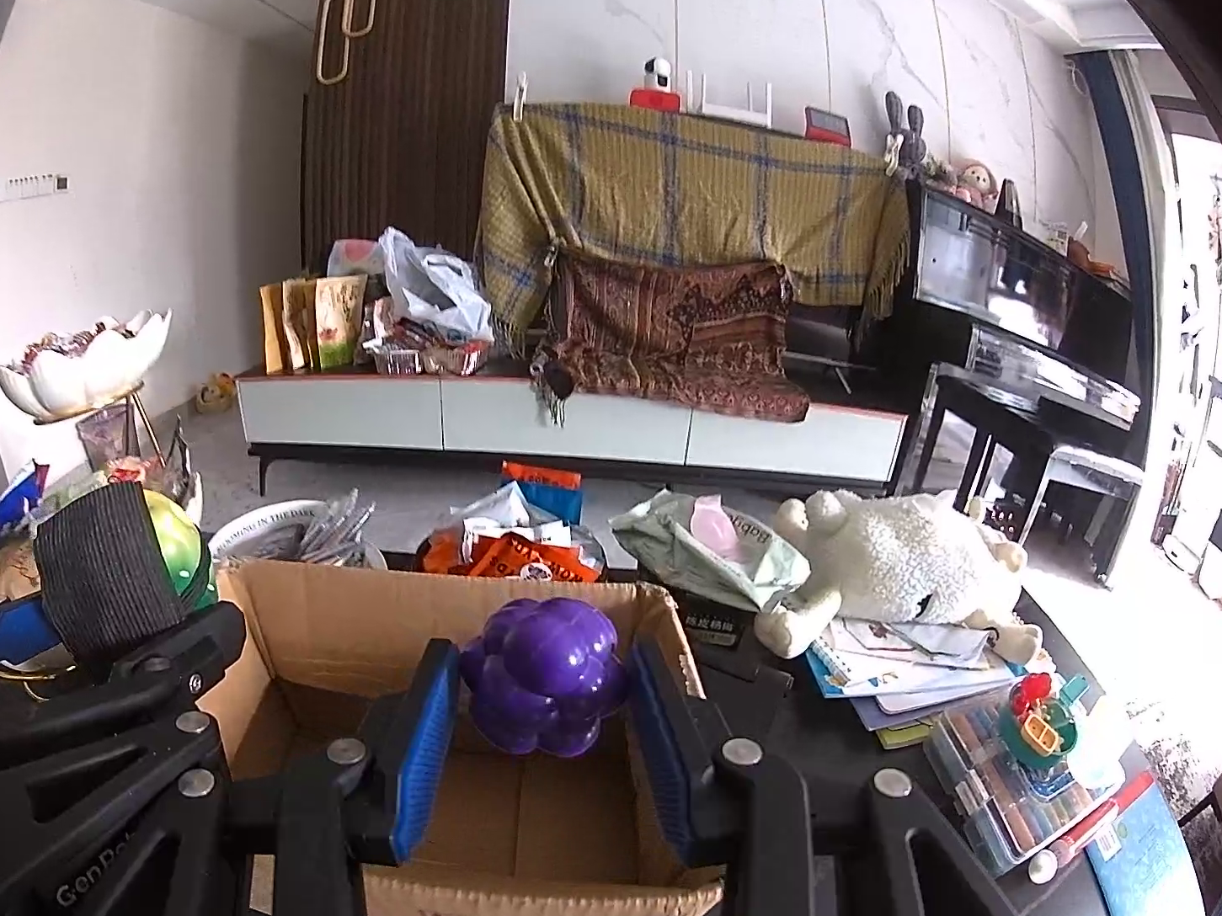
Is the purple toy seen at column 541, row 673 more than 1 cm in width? yes
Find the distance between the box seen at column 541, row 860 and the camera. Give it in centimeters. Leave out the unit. 23.7
